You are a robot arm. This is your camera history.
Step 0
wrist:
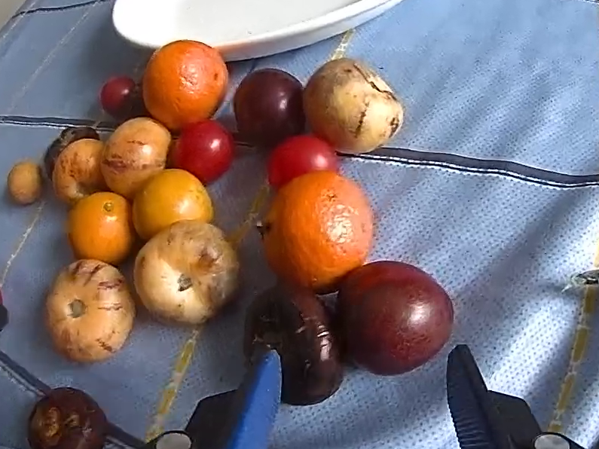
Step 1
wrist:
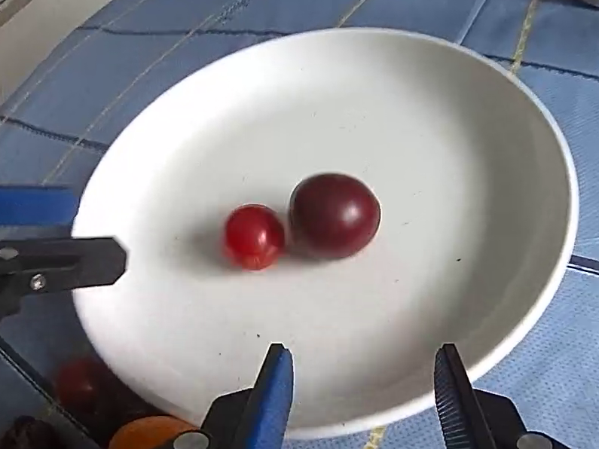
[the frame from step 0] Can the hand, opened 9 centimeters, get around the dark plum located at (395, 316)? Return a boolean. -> True
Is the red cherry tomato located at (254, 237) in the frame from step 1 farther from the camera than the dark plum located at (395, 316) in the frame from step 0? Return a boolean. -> True
